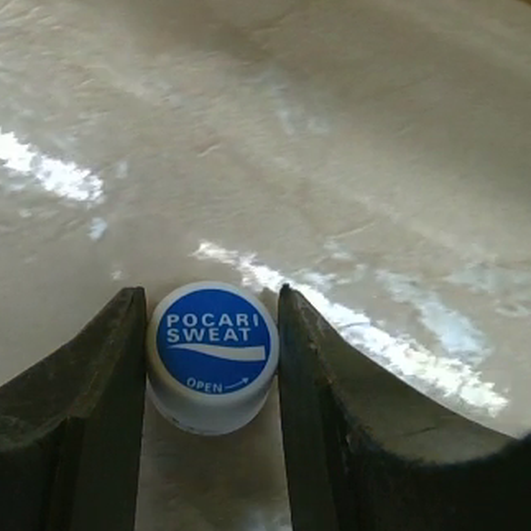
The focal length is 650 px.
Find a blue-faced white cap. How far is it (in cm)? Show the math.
Location: (211, 332)
Opposite edges: (213, 283), (213, 434)
Apparent size = 434 - 283 = 151 px
Physical size: about 3.2 cm
Depth = focal length * physical size / apparent size = 650 * 3.2 / 151 = 13.8 cm
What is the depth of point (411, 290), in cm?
16.2
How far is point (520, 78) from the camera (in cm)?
17.0
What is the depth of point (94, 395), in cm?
8.6
